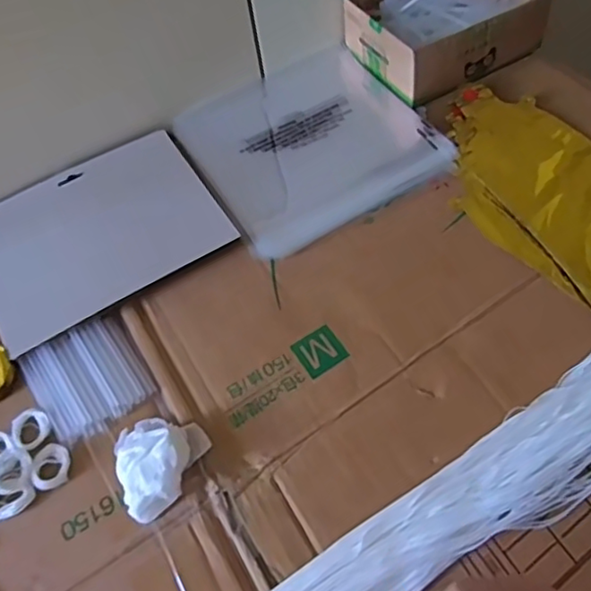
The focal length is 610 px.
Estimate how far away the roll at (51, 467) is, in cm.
41.2
